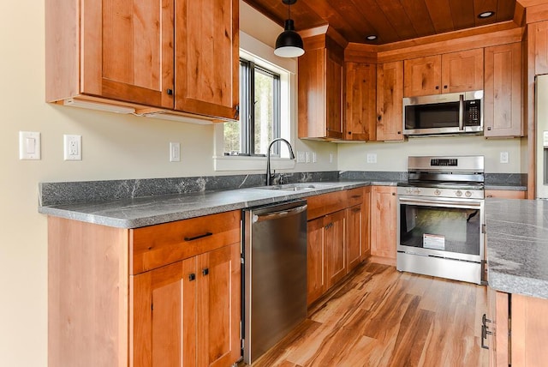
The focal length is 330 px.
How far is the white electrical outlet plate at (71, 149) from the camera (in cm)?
158.3
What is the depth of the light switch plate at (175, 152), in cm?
211.1
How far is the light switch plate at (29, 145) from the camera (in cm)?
143.8
